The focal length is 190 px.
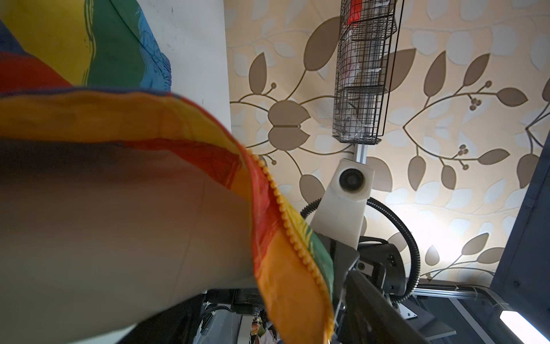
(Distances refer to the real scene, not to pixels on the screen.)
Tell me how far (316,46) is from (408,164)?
44.5 cm

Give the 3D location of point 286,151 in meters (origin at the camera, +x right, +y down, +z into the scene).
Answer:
(0.040, -0.064, 0.652)

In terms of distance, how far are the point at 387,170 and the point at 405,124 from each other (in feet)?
0.465

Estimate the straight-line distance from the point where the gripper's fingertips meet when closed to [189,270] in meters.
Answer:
0.040

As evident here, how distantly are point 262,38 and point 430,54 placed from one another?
0.473m

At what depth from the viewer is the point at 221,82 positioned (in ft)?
1.602

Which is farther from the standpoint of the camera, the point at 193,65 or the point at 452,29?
the point at 452,29

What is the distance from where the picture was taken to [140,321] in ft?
0.227

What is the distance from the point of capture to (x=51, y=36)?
14.8 centimetres

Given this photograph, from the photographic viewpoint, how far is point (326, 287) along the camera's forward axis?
8.8 cm

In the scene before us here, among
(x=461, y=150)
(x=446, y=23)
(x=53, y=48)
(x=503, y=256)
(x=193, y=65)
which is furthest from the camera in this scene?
(x=503, y=256)

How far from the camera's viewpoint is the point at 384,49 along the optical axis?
1.623 ft

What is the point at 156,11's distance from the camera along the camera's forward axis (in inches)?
10.30

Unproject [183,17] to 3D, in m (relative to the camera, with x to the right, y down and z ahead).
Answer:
(-0.155, -0.244, 0.323)

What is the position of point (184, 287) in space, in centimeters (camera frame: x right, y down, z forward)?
(-3.5, 4.2, 7.4)

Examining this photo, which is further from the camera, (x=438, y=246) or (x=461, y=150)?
(x=438, y=246)

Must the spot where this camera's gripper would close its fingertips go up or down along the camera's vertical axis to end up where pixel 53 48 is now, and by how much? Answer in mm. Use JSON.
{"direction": "up", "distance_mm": 140}

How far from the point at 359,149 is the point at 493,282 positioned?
2.275 feet

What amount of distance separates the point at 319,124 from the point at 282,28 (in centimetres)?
28.2

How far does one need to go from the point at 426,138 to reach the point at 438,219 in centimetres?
27.1

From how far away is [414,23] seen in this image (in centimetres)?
51.6

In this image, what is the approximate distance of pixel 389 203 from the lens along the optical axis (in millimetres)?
657

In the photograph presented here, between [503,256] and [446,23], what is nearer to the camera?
[446,23]

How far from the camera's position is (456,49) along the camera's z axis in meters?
0.524

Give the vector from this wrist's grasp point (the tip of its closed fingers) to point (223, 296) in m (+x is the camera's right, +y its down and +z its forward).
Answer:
(-0.106, 0.191, 0.305)

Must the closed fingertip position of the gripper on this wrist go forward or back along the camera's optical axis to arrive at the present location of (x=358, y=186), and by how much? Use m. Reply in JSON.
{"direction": "forward", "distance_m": 0.085}

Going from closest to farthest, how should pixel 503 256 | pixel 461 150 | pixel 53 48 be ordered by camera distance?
pixel 53 48 < pixel 461 150 < pixel 503 256
